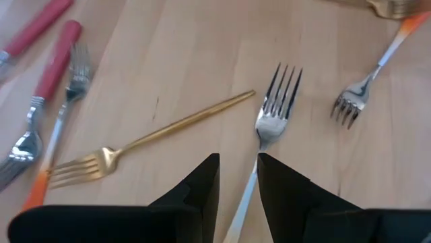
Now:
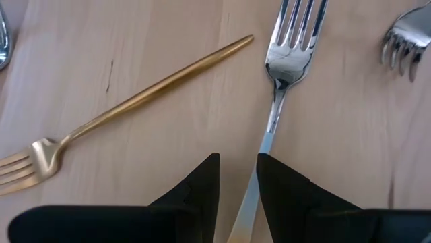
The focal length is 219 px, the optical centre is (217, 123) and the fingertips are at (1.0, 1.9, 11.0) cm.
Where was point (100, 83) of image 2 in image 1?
[148, 112]
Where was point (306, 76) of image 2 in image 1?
[281, 137]
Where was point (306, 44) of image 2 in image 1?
[284, 114]
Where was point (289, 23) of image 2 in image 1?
[273, 98]
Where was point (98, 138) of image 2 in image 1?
[144, 151]
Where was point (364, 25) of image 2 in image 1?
[325, 90]
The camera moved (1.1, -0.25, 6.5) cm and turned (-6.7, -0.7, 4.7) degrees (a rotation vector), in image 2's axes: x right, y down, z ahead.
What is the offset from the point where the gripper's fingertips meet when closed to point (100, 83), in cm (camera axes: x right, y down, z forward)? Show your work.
In image 1: (148, 112)
Lens distortion: small
Corrected for the turn = (148, 112) rotated by (6.7, 0.7, -4.7) degrees = (148, 92)
Parallax in x = 148 - 100 = 48 px
Pixels from centre = 148 - 217 = -69 px
Depth = (focal length * move right - pixels from centre * move ahead) / parallax = (219 * 1.1 - (-69) * 6.5) / 48 = (240.9 - (-448.5)) / 48 = 689.4 / 48 = 14.4 cm
Right of the camera = (x - centre x) * depth / focal length = (100 - 217) * 14.4 / 219 = -7.7 cm
Down from the camera = (y - centre y) * depth / focal length = (83 - 123) * 14.4 / 219 = -2.6 cm
Offset = (right, down, depth) - fingertips = (-7.7, -2.6, 14.4) - (1.0, 1.9, 11.0) = (-8.7, -4.5, 3.4) cm
Would closing now pinch that exact spot? no
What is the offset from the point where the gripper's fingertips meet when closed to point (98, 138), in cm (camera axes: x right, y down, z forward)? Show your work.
In image 1: (144, 151)
Lens distortion: small
Corrected for the turn = (144, 151) rotated by (6.7, 0.7, -4.7) degrees = (149, 131)
Parallax in x = 149 - 98 = 51 px
Pixels from centre = 149 - 217 = -68 px
Depth = (focal length * move right - pixels from centre * move ahead) / parallax = (219 * 1.1 - (-68) * 6.5) / 51 = (240.9 - (-442)) / 51 = 682.9 / 51 = 13.4 cm
Right of the camera = (x - centre x) * depth / focal length = (98 - 217) * 13.4 / 219 = -7.3 cm
Down from the camera = (y - centre y) * depth / focal length = (138 - 123) * 13.4 / 219 = 0.9 cm
Offset = (right, down, depth) - fingertips = (-7.3, 0.9, 13.4) - (1.0, 1.9, 11.0) = (-8.3, -1.0, 2.4) cm
Would closing now pinch that exact spot? no
